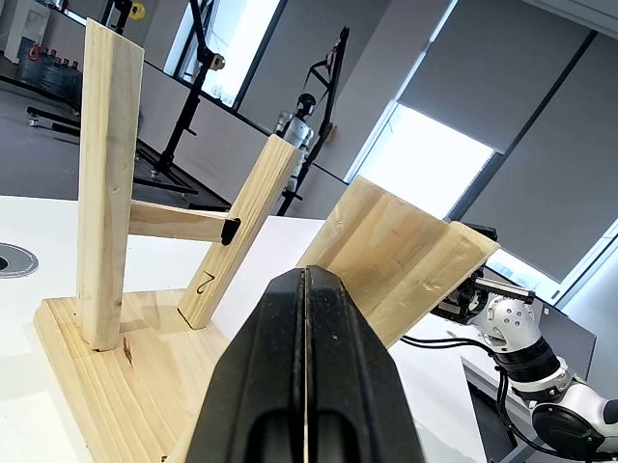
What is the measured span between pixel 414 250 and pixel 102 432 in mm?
222

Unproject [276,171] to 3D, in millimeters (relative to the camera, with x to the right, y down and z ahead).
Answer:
(-28, -72, 257)

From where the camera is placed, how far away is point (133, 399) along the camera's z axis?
212mm

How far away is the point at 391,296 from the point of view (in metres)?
0.110

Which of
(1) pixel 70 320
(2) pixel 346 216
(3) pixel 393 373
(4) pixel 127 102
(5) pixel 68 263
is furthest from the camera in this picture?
(5) pixel 68 263

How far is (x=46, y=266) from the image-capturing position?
31.2 cm

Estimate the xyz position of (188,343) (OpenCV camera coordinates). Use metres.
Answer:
(-0.115, 0.088, 0.282)

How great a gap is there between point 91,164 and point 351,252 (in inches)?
6.79

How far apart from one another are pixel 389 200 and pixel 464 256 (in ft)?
0.105

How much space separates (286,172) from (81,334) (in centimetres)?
21.3

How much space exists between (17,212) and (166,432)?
0.348 m

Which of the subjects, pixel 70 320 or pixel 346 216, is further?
pixel 70 320

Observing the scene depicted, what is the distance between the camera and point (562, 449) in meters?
0.347

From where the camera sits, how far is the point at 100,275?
0.667 feet

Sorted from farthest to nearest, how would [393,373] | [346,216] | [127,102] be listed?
[127,102], [346,216], [393,373]

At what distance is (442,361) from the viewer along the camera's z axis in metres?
0.672

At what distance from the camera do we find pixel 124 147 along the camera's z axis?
179 mm

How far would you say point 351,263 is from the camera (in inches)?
4.27

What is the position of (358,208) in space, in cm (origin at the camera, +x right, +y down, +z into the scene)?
(1.8, -1.6, 10.4)

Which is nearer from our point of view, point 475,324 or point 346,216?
point 346,216

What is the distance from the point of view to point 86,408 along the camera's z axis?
196 millimetres

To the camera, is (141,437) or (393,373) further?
(141,437)

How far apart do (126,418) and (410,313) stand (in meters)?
0.206
